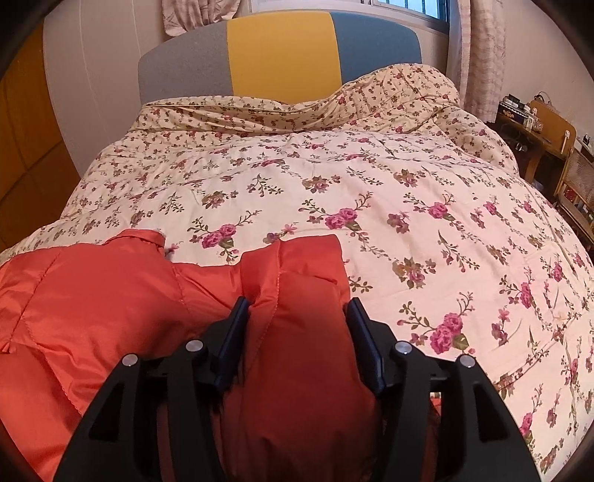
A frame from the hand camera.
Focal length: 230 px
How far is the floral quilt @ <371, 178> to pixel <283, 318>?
about 182 mm
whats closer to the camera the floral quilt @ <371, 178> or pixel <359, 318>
pixel <359, 318>
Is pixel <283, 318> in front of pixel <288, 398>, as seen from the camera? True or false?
false
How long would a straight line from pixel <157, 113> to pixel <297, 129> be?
about 516 mm
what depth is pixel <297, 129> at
about 678 mm
